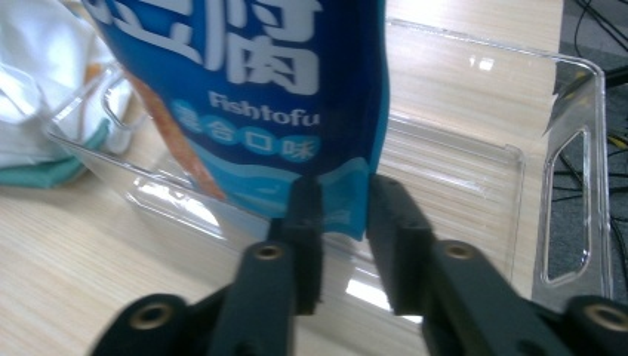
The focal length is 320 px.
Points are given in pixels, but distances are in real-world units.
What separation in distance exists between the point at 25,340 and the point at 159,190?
11.0 cm

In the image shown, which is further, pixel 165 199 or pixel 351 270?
pixel 165 199

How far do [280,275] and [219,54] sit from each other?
70 mm

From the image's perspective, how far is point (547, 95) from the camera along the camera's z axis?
0.884 feet

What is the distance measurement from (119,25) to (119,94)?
17.5cm

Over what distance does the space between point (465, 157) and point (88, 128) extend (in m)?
0.28

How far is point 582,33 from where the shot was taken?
1.25 metres

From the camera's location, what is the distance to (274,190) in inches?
5.46

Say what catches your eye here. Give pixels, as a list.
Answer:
- clear plastic tray (563,171)

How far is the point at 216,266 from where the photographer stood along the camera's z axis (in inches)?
7.97

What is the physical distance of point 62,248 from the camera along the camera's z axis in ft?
0.69

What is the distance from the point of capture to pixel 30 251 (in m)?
0.21

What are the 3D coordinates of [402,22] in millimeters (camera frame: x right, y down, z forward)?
(89, -156, 322)

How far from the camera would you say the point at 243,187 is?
14.5 cm

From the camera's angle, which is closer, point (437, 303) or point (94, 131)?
point (437, 303)

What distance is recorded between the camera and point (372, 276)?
0.20 meters

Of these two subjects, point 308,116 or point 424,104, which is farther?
point 424,104

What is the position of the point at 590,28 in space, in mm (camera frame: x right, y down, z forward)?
(1083, -583, 1253)
